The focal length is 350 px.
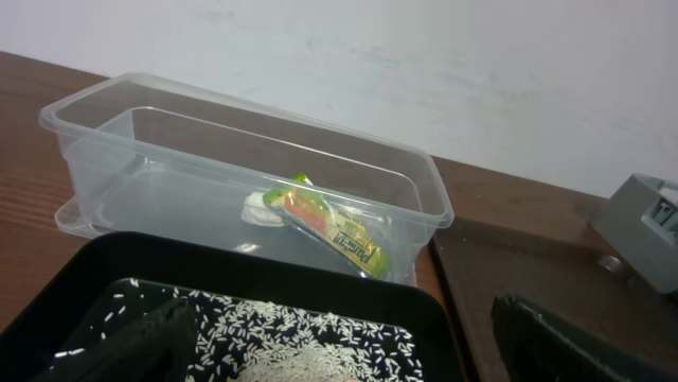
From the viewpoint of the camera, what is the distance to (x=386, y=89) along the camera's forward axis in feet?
1.875

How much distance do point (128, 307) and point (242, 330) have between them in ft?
0.269

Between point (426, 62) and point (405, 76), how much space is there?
0.130 feet

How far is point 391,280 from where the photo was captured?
12.25 inches

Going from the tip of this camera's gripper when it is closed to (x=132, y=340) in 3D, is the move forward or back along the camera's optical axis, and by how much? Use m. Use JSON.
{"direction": "back", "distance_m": 0.022}

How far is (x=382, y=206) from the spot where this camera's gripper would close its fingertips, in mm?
166

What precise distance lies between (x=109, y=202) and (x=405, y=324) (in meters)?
0.262

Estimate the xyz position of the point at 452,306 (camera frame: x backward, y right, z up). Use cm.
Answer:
(-32.7, 10.6, -10.9)

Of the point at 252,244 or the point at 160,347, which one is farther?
the point at 252,244

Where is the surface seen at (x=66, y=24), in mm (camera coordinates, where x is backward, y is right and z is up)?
(-514, -416, 251)

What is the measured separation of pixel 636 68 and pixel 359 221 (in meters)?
0.600

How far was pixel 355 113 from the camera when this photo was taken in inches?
23.28

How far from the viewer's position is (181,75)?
1.812ft

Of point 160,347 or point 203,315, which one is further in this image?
point 203,315

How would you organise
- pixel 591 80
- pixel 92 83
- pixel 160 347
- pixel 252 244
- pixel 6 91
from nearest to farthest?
pixel 160 347
pixel 252 244
pixel 6 91
pixel 92 83
pixel 591 80

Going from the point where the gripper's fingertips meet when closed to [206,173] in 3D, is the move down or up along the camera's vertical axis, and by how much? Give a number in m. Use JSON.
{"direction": "up", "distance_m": 0.047}

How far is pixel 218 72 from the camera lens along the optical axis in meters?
0.550

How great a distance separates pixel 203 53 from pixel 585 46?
1.982 ft

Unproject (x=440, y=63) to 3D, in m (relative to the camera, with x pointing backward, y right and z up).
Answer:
(-0.551, 0.158, 0.206)

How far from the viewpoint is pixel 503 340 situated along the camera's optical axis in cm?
8.6

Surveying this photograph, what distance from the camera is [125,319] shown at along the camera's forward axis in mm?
237

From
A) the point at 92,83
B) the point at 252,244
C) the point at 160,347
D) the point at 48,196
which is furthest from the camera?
the point at 92,83

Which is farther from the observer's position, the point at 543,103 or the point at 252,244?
the point at 543,103

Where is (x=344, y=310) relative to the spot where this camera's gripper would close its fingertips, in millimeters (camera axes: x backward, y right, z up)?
(-190, 4, -65)

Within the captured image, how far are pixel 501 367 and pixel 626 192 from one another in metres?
0.418

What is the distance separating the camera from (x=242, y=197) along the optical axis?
0.860ft

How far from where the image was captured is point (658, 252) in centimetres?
46.7
